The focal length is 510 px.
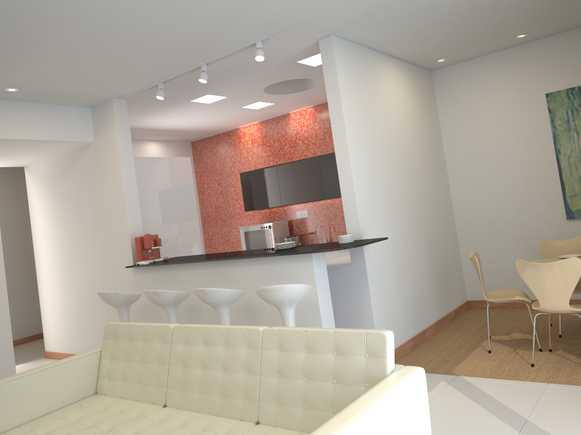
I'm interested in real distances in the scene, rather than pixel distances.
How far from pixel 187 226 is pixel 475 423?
4476 mm

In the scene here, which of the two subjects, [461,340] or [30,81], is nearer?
[30,81]

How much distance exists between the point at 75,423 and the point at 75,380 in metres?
0.48

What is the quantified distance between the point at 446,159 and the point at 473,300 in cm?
188

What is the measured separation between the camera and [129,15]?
3.76 m

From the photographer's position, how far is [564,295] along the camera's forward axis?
162 inches

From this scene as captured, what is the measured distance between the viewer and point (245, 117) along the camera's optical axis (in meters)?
8.17

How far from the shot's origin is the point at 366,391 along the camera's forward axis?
2450 mm

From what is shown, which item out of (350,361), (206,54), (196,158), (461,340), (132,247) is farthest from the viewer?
(196,158)

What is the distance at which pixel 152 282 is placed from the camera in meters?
5.75

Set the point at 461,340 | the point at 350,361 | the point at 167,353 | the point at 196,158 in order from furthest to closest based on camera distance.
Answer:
1. the point at 196,158
2. the point at 461,340
3. the point at 167,353
4. the point at 350,361

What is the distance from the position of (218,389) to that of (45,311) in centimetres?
526

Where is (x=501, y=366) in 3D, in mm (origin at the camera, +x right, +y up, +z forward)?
(1811, -1276, 4460)

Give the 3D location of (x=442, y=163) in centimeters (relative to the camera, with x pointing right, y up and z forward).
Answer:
(199, 71, 665)

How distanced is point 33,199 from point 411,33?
561 centimetres

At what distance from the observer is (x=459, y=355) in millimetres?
4888

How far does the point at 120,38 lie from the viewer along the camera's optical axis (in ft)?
13.7

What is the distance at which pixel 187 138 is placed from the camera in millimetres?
9315

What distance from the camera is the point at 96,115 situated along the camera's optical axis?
6165 mm

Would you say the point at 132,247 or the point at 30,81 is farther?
the point at 132,247

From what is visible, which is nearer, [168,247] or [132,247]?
[132,247]

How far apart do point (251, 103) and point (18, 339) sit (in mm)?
5641

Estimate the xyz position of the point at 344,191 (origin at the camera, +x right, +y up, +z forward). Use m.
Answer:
(0.51, 0.25, 4.87)
